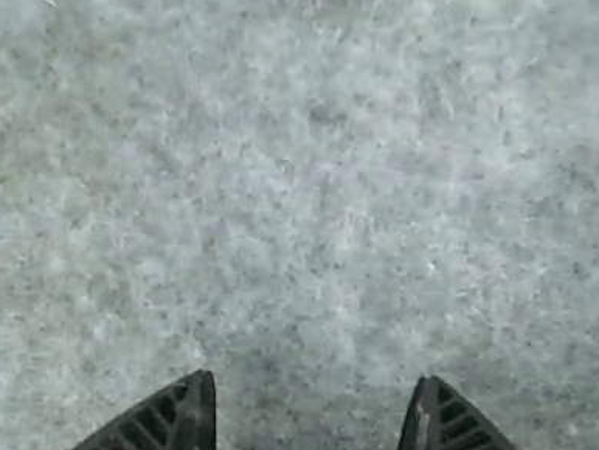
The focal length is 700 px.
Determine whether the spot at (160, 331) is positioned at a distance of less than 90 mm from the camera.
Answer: no
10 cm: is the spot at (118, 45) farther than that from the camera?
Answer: yes
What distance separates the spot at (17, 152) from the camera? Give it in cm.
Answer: 14.0 cm from the camera.
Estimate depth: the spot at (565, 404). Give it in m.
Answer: About 0.136 m.
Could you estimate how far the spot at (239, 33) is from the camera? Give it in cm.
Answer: Roughly 14.7 cm from the viewpoint.
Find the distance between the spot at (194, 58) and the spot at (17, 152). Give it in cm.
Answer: Just about 4.0 cm.
